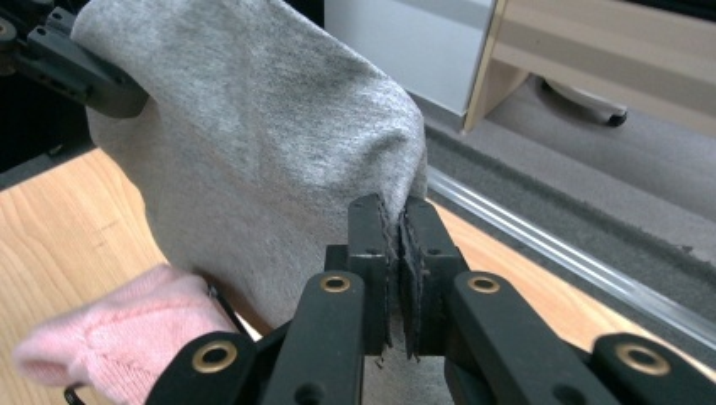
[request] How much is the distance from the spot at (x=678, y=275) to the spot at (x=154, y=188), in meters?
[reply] approximately 1.362 m
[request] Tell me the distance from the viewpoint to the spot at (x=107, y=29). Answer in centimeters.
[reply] approximately 13.5 cm
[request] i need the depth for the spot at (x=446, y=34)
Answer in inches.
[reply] approximately 51.2 in
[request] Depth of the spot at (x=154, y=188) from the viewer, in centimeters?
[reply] approximately 19.2 cm
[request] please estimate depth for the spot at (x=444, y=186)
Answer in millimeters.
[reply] approximately 1293 mm
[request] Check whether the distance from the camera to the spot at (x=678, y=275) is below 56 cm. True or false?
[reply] false
